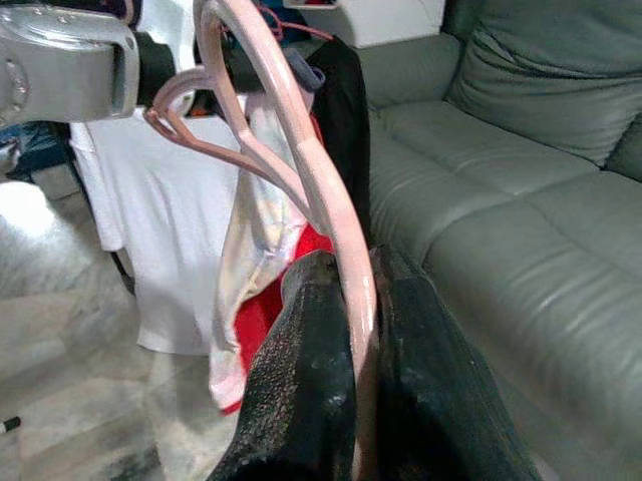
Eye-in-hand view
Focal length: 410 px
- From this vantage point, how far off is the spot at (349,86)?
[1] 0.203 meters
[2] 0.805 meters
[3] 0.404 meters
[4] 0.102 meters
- 2
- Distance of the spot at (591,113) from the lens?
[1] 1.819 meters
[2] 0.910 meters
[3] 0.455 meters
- 2
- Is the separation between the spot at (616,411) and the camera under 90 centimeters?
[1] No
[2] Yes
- 2
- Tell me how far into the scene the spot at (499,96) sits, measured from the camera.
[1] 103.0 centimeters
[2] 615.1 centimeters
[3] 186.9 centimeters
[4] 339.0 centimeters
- 1
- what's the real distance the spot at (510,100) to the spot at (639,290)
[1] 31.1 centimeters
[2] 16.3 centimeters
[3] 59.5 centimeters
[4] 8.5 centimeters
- 3
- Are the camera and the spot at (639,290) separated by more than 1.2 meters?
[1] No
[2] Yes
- 1
